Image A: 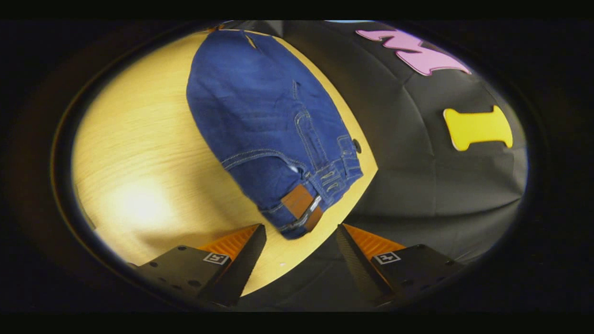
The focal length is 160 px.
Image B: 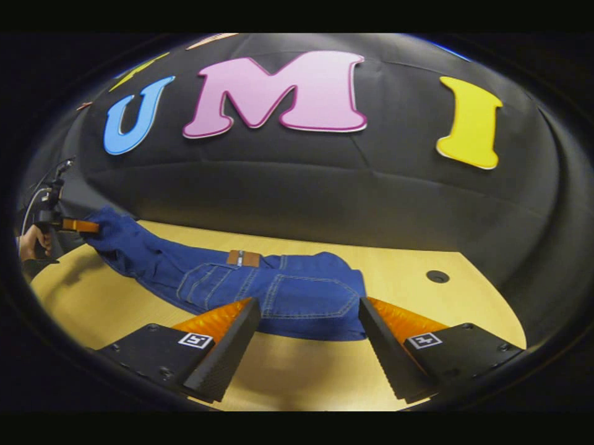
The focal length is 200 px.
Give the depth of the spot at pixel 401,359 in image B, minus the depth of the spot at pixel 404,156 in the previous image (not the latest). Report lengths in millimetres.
-358

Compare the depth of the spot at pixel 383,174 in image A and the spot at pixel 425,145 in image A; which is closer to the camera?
spot at pixel 425,145 in image A

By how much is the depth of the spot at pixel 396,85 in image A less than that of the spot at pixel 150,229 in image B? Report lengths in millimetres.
229

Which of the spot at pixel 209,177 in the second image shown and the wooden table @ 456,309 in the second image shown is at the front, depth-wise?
wooden table @ 456,309 in the second image shown

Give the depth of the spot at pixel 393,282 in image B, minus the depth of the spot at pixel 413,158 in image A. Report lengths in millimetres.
-65

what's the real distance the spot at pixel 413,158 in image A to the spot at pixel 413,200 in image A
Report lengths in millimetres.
174

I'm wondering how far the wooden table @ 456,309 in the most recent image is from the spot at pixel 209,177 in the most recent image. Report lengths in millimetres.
609

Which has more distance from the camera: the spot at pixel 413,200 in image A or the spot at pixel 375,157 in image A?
spot at pixel 375,157 in image A

